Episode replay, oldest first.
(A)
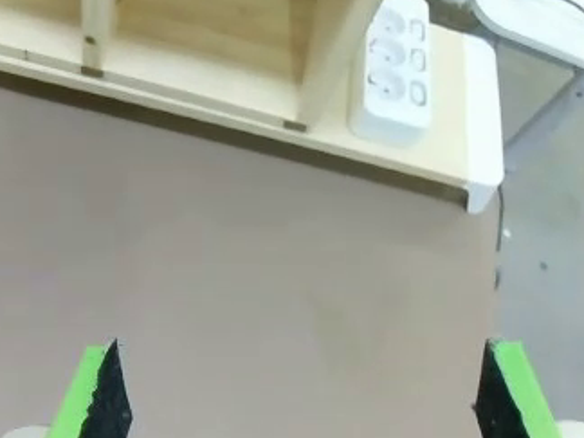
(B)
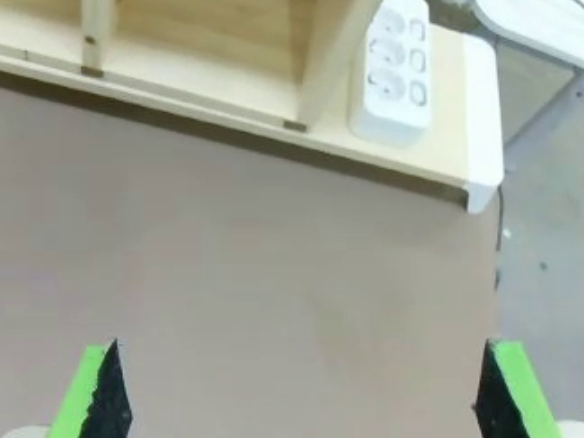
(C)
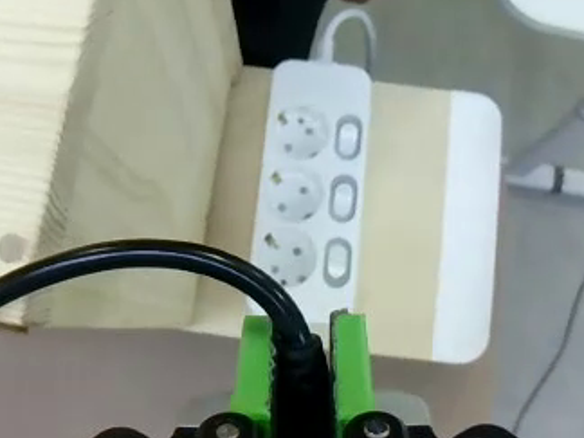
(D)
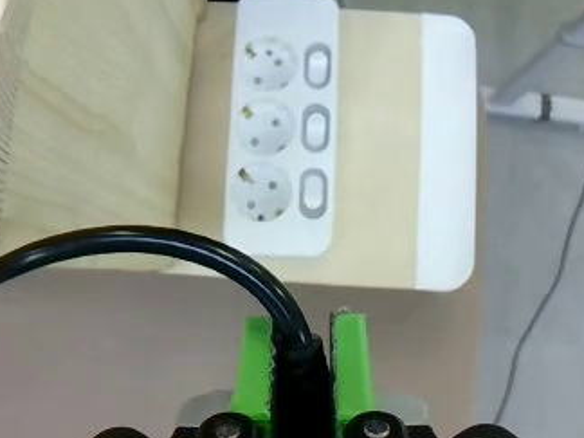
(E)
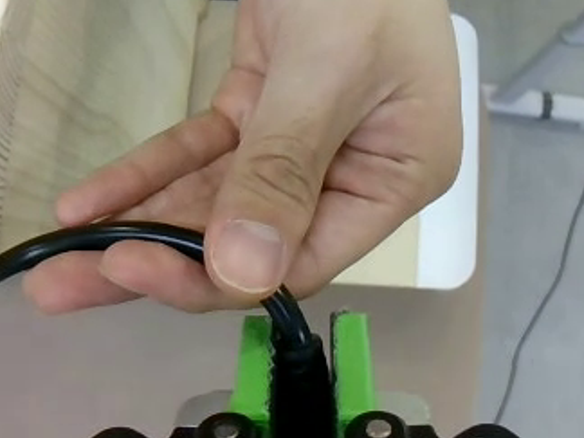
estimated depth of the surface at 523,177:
142cm
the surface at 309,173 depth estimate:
16cm
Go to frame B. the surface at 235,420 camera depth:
52cm
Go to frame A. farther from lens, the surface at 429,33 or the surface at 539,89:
the surface at 539,89
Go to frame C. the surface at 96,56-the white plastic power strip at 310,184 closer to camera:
the surface at 96,56
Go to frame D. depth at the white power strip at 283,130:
41cm
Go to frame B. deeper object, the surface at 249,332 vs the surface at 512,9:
the surface at 512,9
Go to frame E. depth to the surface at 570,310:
139cm
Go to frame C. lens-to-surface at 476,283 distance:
45cm
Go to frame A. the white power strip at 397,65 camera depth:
61cm
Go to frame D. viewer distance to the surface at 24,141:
18cm
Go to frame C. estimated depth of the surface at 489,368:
49cm
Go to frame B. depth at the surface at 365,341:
58cm
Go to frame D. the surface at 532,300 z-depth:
139cm
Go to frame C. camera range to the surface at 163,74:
27cm
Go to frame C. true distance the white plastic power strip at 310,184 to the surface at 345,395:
31cm
